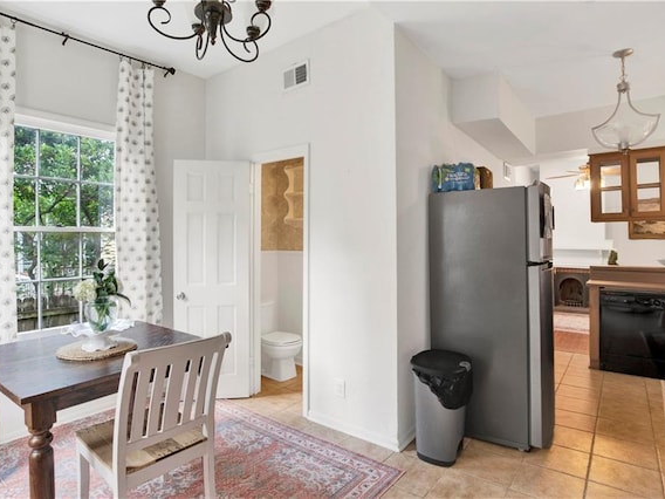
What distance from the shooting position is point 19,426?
279cm

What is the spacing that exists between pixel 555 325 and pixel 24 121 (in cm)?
734

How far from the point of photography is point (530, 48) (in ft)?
10.2

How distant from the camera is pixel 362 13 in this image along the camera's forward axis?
2796 millimetres

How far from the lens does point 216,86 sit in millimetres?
3915

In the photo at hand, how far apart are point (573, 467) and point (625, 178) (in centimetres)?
349

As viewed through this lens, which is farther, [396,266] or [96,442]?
[396,266]

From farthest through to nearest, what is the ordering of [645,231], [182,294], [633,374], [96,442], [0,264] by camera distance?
[645,231], [633,374], [182,294], [0,264], [96,442]

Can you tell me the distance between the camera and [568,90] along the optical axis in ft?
12.9

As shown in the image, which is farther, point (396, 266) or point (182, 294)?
point (182, 294)

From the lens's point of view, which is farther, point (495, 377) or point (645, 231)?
point (645, 231)

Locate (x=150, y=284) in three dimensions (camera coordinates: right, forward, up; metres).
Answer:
(-1.58, 3.44, -0.30)

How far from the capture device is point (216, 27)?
184cm

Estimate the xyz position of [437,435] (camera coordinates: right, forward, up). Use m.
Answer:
(0.64, 2.47, -1.14)

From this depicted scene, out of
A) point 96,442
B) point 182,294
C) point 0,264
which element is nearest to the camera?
point 96,442

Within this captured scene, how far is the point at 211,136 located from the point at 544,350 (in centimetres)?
341

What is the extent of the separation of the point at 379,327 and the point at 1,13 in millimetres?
3334

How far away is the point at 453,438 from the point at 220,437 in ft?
5.12

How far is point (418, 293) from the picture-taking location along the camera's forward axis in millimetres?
2945

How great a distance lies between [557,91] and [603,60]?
635 millimetres

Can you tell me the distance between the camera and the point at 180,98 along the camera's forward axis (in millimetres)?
3803

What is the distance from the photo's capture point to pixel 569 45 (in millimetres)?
3069

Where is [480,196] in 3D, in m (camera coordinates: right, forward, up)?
(1.03, 2.81, 0.37)
